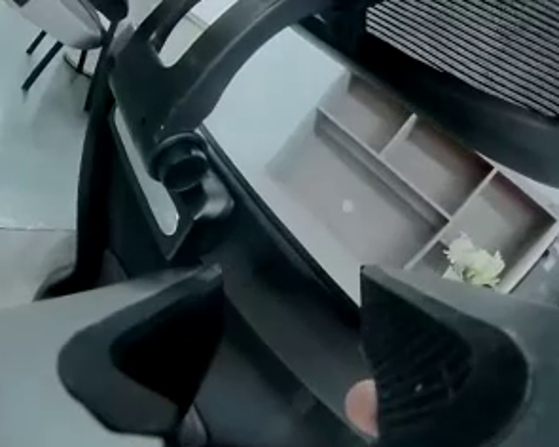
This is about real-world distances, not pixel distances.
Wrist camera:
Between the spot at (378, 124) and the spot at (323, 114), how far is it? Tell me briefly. Looks like 21.8 cm.
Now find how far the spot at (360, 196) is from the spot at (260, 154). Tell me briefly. Around 44.2 cm, point to point.
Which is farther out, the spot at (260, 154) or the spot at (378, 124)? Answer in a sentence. The more distant is the spot at (260, 154).
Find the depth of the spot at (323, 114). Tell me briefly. Estimated at 104.7 cm.
